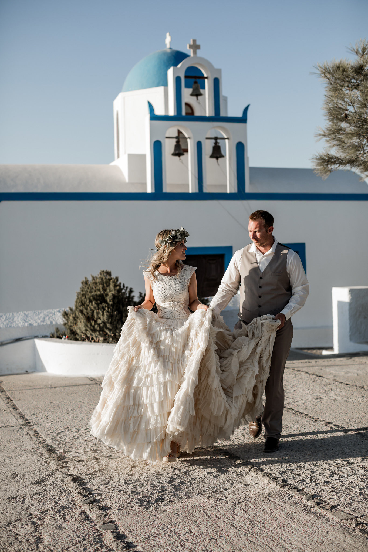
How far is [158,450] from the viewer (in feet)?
12.2

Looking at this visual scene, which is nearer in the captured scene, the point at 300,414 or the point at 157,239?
the point at 157,239

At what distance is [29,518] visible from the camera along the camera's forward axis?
9.80 ft

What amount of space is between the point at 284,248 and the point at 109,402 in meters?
1.87

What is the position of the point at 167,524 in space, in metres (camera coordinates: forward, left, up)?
(2.86, 0.09, -1.36)

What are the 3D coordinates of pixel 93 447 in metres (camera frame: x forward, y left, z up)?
(4.31, 0.74, -1.41)

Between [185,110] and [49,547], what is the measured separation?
478 inches

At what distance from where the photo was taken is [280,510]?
298cm

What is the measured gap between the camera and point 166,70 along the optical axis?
1365cm

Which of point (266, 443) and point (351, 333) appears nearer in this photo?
point (266, 443)

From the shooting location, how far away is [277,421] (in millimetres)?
4125

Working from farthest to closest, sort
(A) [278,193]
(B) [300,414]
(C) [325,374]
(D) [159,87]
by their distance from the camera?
(D) [159,87], (A) [278,193], (C) [325,374], (B) [300,414]

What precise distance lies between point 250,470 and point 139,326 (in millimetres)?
1288

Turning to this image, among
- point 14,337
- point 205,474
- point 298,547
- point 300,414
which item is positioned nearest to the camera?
point 298,547

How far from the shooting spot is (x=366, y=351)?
866cm

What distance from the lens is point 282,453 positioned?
13.2 ft

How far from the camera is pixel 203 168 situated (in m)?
10.7

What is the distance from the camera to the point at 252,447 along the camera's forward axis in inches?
165

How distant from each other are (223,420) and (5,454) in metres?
1.80

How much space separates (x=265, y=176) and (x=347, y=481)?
9673 mm

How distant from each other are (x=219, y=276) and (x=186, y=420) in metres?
7.03

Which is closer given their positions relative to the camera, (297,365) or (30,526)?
(30,526)

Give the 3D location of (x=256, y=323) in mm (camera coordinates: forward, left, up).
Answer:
(4078, -568, -372)
